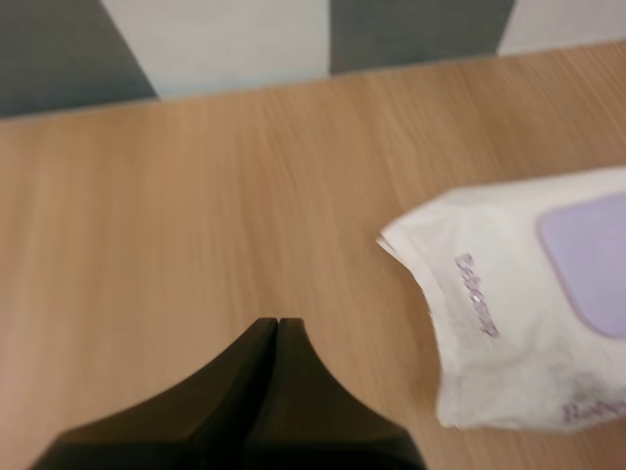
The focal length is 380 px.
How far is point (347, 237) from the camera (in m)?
0.275
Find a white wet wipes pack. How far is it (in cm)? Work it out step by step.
Location: (515, 263)
Edges: (499, 184), (532, 427)
Size in pixels = sqrt((532 - 499)^2 + (427 - 184)^2) = 245 px
Real size: about 12.5 cm
Distance from the camera = focal length * real size / size in pixels = 380 * 12.5 / 245 = 19.4 cm
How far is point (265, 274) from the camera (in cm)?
26.5
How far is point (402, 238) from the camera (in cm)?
22.6
